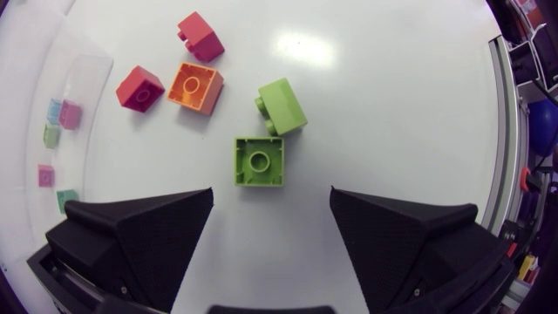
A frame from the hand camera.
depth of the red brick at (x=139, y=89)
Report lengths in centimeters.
13 cm

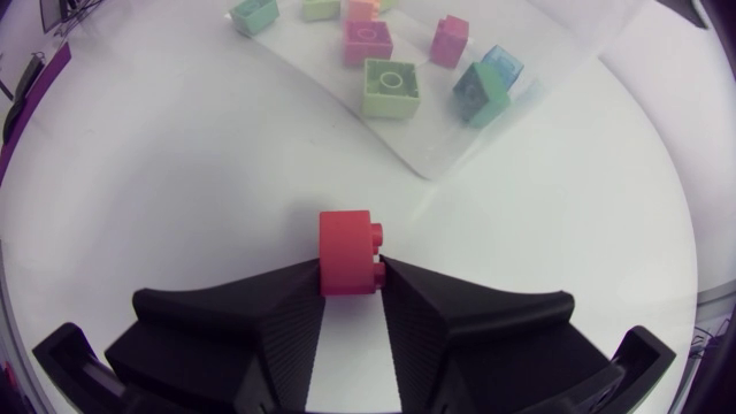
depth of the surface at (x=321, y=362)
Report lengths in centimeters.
11 cm

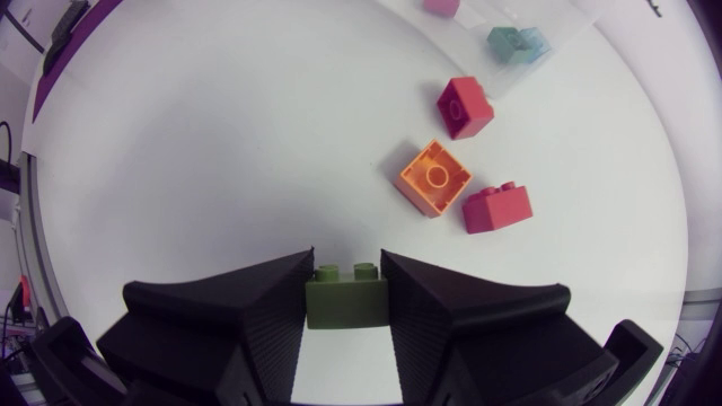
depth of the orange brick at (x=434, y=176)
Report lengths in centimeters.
14 cm

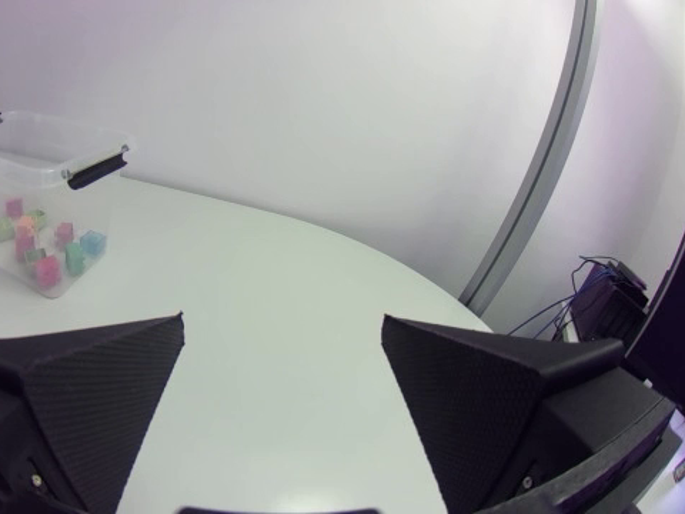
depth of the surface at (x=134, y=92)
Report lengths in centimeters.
52 cm

